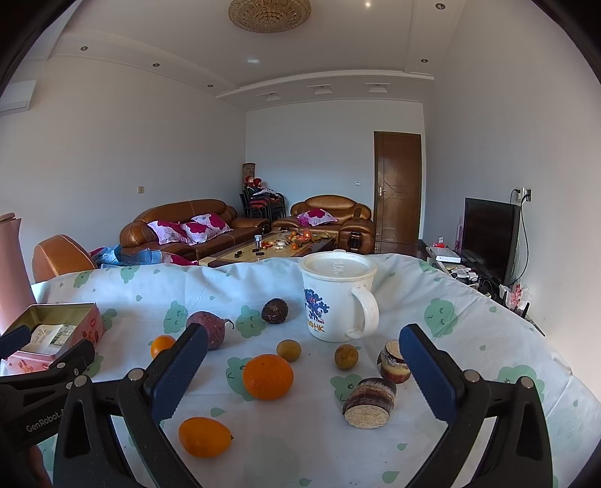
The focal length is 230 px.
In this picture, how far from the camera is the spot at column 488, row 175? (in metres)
Roughly 1.367 m from the viewpoint.
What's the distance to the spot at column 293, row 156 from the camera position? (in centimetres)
I'd say 419.7 cm.
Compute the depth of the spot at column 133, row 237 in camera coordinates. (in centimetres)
It's about 202.0 cm away.
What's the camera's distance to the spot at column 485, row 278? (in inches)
42.1 in, roughly.
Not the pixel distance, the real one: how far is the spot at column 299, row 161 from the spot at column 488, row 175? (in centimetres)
Close to 345.4 cm.
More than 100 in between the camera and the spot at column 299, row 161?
Yes.
